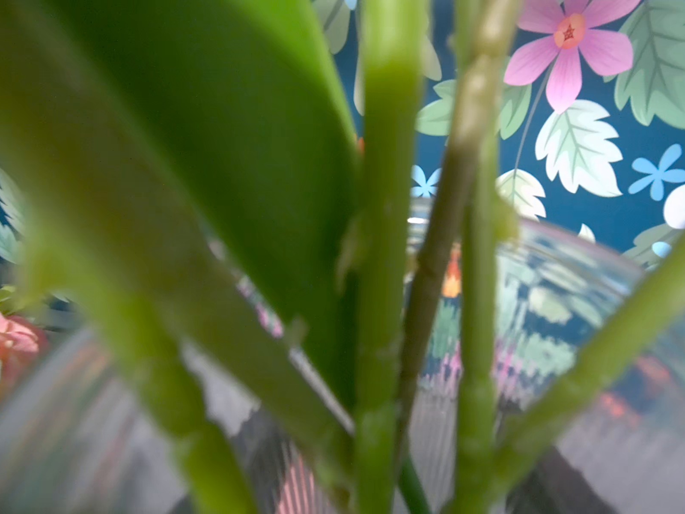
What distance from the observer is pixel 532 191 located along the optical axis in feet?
0.609

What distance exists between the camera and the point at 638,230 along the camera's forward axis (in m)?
0.176

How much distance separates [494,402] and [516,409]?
0.164m

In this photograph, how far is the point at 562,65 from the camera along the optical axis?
0.152 metres

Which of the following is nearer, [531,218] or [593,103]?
[593,103]

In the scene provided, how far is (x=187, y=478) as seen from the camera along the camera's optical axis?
0.068 meters

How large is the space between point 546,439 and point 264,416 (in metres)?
0.082

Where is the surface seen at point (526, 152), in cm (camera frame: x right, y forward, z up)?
(12.4, 17.7, 6.5)

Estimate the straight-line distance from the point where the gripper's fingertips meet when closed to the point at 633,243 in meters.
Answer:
0.222

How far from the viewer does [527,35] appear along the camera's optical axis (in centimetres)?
15.2

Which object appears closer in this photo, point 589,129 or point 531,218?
point 589,129

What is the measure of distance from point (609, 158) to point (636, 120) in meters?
0.023

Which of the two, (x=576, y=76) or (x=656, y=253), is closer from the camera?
(x=576, y=76)

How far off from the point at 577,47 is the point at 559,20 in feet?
0.059

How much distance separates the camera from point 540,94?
16.1 cm

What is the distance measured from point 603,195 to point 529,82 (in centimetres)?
9.0

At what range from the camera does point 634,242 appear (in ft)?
0.591

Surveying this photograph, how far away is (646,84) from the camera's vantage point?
14.4 cm

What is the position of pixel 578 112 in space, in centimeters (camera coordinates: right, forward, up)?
(14.7, 16.0, 8.4)

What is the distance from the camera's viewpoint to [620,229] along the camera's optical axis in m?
0.180

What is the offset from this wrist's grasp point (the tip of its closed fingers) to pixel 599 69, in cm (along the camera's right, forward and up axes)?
(13.7, 5.3, 15.2)

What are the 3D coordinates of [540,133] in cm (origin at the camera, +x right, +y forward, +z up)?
(12.9, 17.0, 7.5)

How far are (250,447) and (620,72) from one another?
0.822 ft
